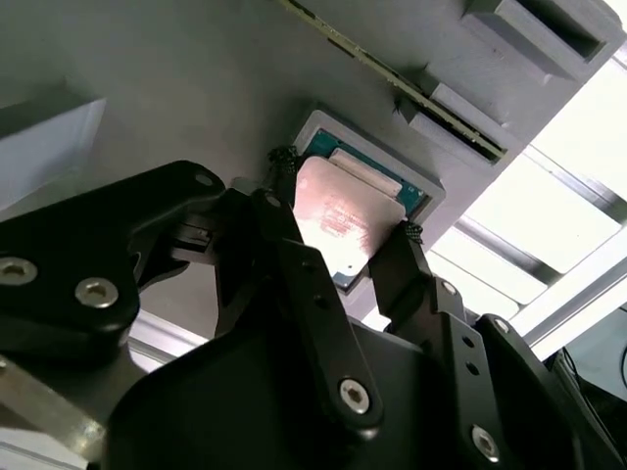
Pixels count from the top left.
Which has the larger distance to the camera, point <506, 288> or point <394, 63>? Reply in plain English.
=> That's point <506, 288>.
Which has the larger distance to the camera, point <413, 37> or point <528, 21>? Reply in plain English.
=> That's point <413, 37>.
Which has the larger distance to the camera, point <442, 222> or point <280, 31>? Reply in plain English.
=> That's point <442, 222>.
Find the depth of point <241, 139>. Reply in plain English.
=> It's about 148 mm away.
